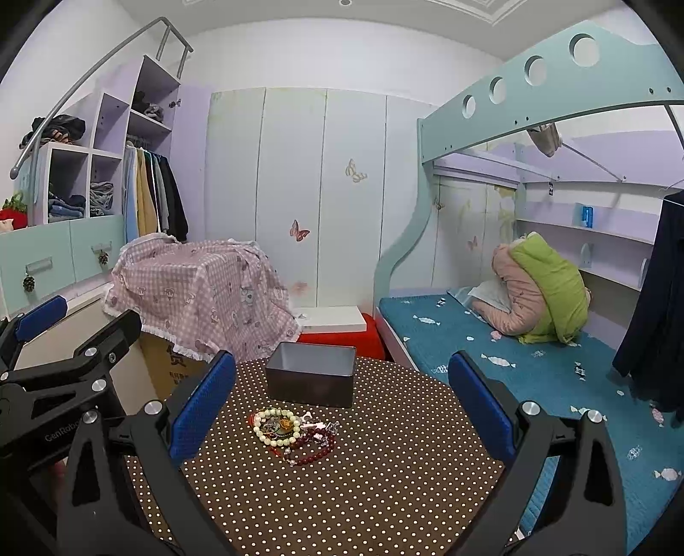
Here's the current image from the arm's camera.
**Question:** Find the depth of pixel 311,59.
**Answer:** About 132.2 cm.

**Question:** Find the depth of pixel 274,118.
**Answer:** About 141.1 cm.

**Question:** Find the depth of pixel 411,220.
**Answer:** About 165.8 cm.

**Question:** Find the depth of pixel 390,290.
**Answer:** About 176.1 cm.

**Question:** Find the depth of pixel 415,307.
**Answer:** About 161.0 cm.

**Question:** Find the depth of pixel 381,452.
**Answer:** About 30.3 cm.

